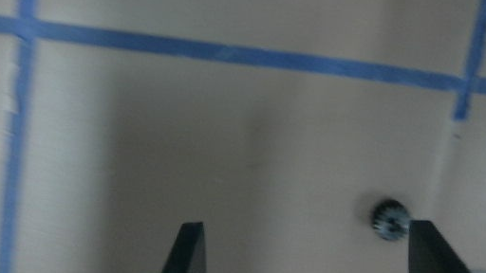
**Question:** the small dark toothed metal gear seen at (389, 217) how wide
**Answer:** About 2.3 cm

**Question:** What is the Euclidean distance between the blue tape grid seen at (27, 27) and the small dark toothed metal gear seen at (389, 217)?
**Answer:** About 22.8 cm

